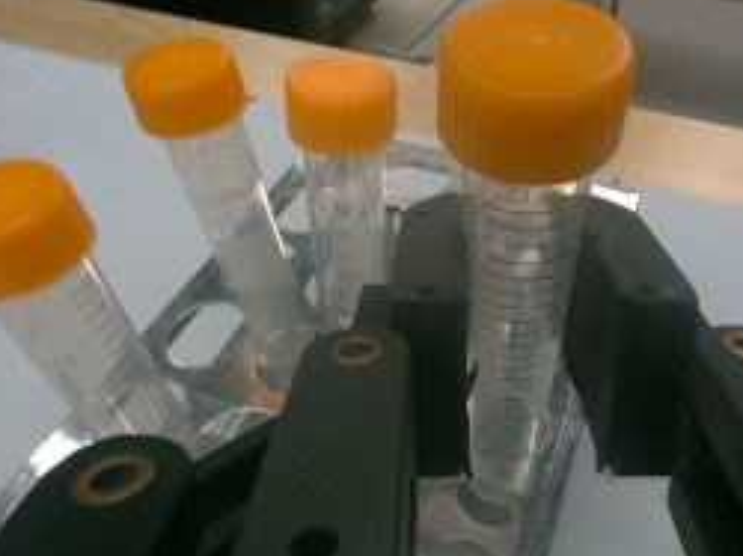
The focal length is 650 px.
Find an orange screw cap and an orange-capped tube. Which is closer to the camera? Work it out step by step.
Orange screw cap: pixel (182, 78), depth ≈ 11.7 cm
Orange-capped tube: pixel (536, 57), depth ≈ 5.8 cm
Depths: 5.8 < 11.7
Closer: orange-capped tube
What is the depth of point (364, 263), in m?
0.144
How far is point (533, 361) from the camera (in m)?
0.093
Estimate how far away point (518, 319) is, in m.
0.085
